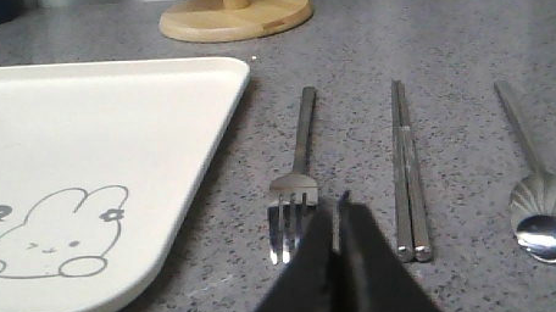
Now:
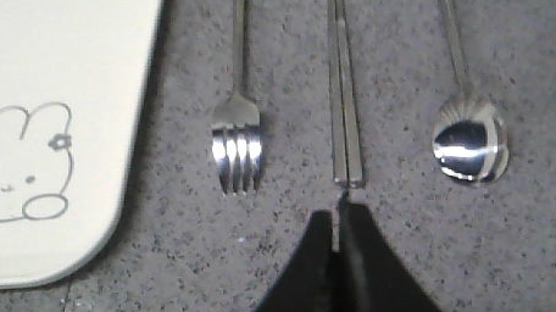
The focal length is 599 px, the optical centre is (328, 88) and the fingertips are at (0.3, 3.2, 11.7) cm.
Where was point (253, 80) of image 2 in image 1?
[314, 172]
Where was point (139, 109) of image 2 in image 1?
[195, 187]
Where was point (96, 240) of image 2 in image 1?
[127, 289]
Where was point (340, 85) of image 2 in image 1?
[405, 172]
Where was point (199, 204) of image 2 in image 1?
[246, 272]
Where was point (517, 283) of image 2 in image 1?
out of view
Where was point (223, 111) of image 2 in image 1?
[280, 183]
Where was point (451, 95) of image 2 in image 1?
[524, 178]
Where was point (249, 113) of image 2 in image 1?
[307, 185]
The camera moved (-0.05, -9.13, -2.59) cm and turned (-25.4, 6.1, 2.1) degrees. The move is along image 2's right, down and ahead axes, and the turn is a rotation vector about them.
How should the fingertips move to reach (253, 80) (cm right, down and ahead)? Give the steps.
Same point in image 1: (314, 172)
Lens distortion: small
Without the rotation = (314, 172) rotated by (25.4, -6.1, -2.1) degrees = (245, -99)
Disparity in y = -99 - 80 = -179 px
Pixels from centre = -99 - 88 = -187 px
Depth = (focal length * move down - pixels from centre * move ahead) / disparity = (599 * (-9.13) - (-187) * (-2.59)) / (-179) = (-5468.87 - 484.33) / (-179) = -5953.2 / (-179) = 33.3 cm
Right of the camera = (x - centre x) * depth / focal length = (253 - 328) * 33.3 / 599 = -4.2 cm
Down from the camera = (y - centre y) * depth / focal length = (80 - 88) * 33.3 / 599 = -0.4 cm
Offset = (right, down, depth) - fingertips = (-4.2, -0.4, 33.3) - (0.3, 3.2, 11.7) = (-4.5, -3.6, 21.6) cm
If I closed now, would that point be between the fingertips? no
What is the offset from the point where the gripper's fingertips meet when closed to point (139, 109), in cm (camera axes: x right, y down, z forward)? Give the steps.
Same point in image 1: (195, 187)
Lens distortion: small
Without the rotation = (195, 187) rotated by (25.4, -6.1, -2.1) degrees = (120, -79)
Disparity in y = -79 - 109 = -188 px
Pixels from centre = -79 - 88 = -167 px
Depth = (focal length * move down - pixels from centre * move ahead) / disparity = (599 * (-9.13) - (-167) * (-2.59)) / (-188) = (-5468.87 - 432.53) / (-188) = -5901.4 / (-188) = 31.4 cm
Right of the camera = (x - centre x) * depth / focal length = (139 - 328) * 31.4 / 599 = -9.9 cm
Down from the camera = (y - centre y) * depth / focal length = (109 - 88) * 31.4 / 599 = 1.1 cm
Offset = (right, down, depth) - fingertips = (-9.9, 1.1, 31.4) - (0.3, 3.2, 11.7) = (-10.2, -2.1, 19.7) cm
If I closed now, would that point be between the fingertips? no
